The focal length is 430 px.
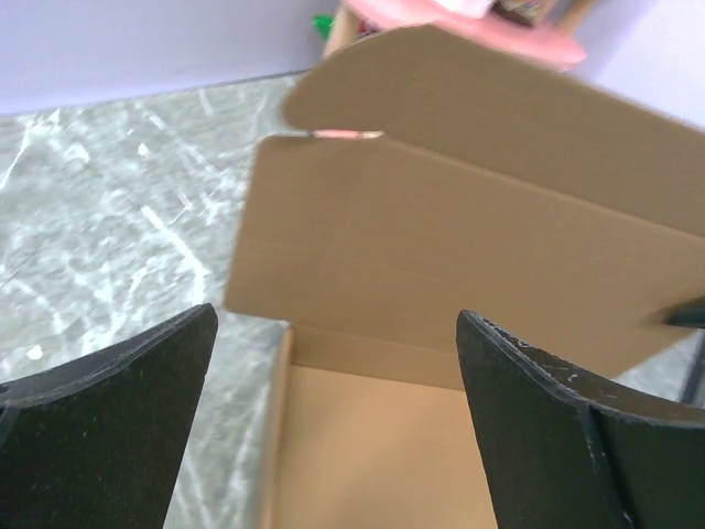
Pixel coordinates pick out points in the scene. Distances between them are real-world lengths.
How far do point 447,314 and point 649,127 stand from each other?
0.551ft

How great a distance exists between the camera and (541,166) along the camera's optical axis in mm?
219

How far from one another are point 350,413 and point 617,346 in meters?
0.229

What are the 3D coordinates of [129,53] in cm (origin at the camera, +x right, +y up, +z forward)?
(-26.2, 25.3, 50.5)

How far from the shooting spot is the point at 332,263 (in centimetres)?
27.2

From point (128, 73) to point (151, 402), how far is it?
21.52 inches

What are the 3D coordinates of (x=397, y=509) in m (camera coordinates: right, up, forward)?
(0.037, -0.194, 0.343)

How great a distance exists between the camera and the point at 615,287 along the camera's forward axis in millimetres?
294

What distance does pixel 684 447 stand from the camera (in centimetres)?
4.8

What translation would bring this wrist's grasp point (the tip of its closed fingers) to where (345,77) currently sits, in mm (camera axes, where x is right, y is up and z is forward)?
(4, 94, 24)

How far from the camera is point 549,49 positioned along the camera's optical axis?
0.572 meters

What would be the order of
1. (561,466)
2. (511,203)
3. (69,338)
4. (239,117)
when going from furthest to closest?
(239,117), (69,338), (511,203), (561,466)

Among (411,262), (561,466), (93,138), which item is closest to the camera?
(561,466)

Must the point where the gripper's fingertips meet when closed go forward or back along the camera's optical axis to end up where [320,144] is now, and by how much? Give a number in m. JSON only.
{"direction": "forward", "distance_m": 0.058}

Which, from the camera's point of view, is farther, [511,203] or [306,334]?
[306,334]

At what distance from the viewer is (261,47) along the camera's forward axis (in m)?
0.635

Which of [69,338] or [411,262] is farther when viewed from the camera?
[69,338]

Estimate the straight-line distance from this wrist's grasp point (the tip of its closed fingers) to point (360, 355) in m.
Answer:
0.224

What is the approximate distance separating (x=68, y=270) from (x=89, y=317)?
0.052 metres

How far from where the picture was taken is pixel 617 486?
0.200ft

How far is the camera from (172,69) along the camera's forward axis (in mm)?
562

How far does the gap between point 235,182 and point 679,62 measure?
2.147 ft

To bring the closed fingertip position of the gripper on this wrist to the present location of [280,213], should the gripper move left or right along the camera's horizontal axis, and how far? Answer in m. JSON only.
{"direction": "left", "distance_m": 0.033}

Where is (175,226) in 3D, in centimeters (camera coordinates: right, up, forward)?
(-17.8, 4.1, 43.6)

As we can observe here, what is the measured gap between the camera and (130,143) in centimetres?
48.2

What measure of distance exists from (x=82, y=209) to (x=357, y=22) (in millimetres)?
358

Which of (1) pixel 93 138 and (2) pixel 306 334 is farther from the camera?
(1) pixel 93 138
